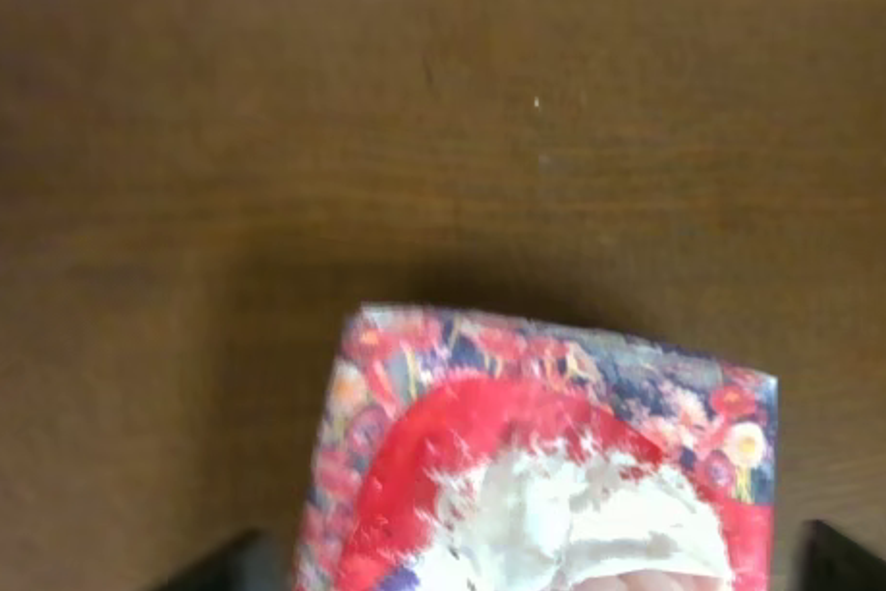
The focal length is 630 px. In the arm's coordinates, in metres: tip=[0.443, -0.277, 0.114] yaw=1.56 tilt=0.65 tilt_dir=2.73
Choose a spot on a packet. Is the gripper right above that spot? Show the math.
Packet: pixel (535, 539)
Going straight down, the gripper lands at: (466, 508)
Error right in the image ≈ 0.017 m
Error up in the image ≈ -0.007 m
Image right, in the arm's axes = (cos(yaw), sin(yaw)) = (cos(1.56), sin(1.56)) = (0.011, 1.000)
Image up, in the arm's axes = (-sin(yaw), cos(yaw)) = (-1.000, 0.011)
Move = error right · image right + error up · image up = 0.017 · (0.011, 1.000) + (-0.007) · (-1.000, 0.011) = (0.007, 0.017) m
New position = tip + move = (0.443, -0.277) + (0.007, 0.017) = (0.450, -0.260) m
Distance to move = √(0.007² + 0.017²) = 0.018 m
Lined up (within 0.02 m)? 0.018 < 0.02, so yes
